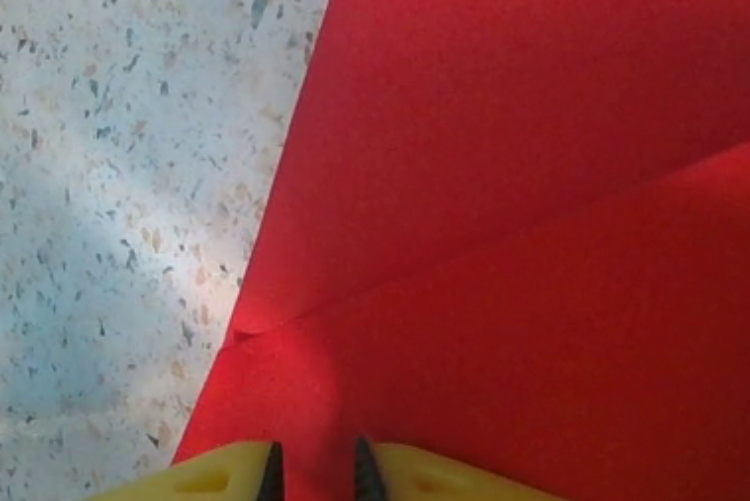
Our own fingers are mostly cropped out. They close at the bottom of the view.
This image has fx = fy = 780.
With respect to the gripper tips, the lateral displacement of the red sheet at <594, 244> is 0.026 m right.
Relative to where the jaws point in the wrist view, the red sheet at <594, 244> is 0.035 m up.
